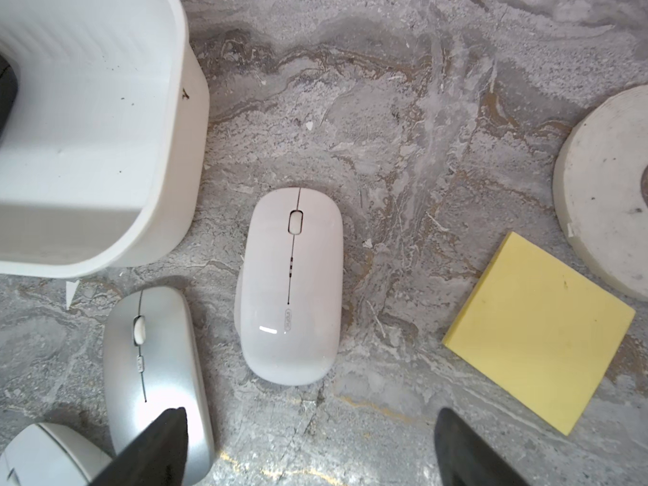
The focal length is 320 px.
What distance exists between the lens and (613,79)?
215 mm

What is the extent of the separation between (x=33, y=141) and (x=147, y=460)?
264mm

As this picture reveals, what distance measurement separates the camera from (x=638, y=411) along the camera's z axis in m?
0.186

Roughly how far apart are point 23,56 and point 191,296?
0.221 meters

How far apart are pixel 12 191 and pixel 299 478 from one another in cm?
27.2

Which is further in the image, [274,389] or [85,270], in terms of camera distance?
[274,389]

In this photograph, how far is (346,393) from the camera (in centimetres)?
19.6

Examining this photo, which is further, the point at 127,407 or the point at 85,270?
the point at 127,407

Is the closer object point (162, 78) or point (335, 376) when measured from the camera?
point (335, 376)

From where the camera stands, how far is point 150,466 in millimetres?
73

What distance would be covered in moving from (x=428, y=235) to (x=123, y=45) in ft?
0.808

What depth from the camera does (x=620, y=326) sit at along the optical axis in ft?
0.611

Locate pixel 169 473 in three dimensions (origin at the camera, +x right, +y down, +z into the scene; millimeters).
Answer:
(-41, 56, 82)

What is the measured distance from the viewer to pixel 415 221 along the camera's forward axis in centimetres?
20.9

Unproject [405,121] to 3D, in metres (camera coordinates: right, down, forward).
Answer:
(0.055, -0.077, 0.219)

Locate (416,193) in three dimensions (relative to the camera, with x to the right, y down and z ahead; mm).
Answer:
(60, -30, 212)

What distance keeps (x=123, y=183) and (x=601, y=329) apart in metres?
0.311

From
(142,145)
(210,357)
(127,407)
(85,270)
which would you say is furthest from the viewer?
(142,145)

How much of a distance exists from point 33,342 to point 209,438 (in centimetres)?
14.2

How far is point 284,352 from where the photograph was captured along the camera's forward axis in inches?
6.92

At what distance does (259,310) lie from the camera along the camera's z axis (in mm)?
176

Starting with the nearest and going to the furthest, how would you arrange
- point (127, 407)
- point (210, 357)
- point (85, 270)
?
point (85, 270) → point (127, 407) → point (210, 357)

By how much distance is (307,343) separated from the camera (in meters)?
0.175
